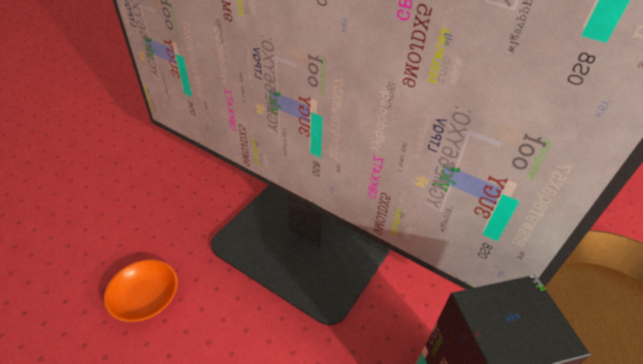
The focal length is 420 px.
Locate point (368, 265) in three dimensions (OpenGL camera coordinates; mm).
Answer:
(64, -114, -578)

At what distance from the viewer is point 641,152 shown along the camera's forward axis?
27.5 cm

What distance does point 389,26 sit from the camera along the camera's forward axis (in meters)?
0.323

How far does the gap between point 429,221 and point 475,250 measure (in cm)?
5.1

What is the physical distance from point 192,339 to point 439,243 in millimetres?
313

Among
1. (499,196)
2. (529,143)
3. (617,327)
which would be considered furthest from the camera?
(617,327)

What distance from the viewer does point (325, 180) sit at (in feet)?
1.579

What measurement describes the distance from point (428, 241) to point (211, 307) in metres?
0.286

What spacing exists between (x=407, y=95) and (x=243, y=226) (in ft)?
1.157

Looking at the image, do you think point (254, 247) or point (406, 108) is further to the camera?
point (254, 247)

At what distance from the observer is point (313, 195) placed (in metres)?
0.512

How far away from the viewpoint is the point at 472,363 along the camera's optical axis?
31.3 centimetres

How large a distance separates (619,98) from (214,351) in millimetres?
465

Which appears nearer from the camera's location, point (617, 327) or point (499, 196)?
point (499, 196)

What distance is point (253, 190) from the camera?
2.237 ft

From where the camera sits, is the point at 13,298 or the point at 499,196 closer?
the point at 499,196

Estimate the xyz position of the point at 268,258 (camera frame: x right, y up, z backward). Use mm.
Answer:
(-74, -105, -580)

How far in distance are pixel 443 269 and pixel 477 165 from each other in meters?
0.150

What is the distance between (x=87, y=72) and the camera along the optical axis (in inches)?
35.84

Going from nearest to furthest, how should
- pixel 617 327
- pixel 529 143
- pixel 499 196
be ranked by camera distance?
pixel 529 143
pixel 499 196
pixel 617 327

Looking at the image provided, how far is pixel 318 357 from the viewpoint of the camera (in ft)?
1.630

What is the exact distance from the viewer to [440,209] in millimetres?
407

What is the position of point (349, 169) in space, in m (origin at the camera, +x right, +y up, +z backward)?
(0.029, 0.013, -0.447)
